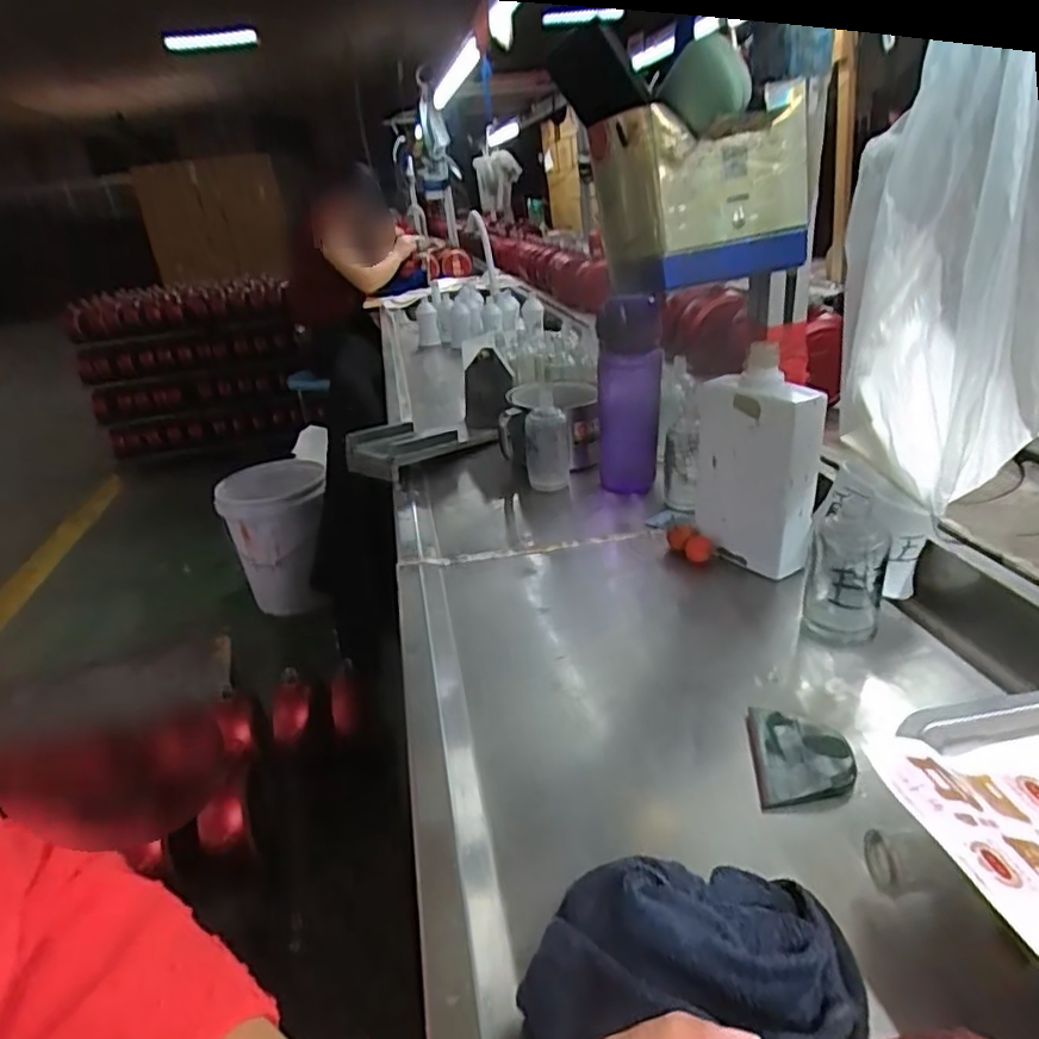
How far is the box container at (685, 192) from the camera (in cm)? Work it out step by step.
Edges: (595, 194), (809, 195)
Actual size ~ 18.8 cm
Apparent size = sqrt((809 - 595)**2 + (195 - 194)**2) = 214 px
Focal length ~ 680 px
Depth = focal length * actual size / apparent size = 680 * 18.8 / 214 = 59.7 cm
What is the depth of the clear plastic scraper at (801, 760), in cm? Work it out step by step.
Edges: (752, 759), (855, 759)
Actual size ~ 6.6 cm
Apparent size = 855 - 752 = 103 px
Depth = focal length * actual size / apparent size = 680 * 6.6 / 103 = 43.6 cm
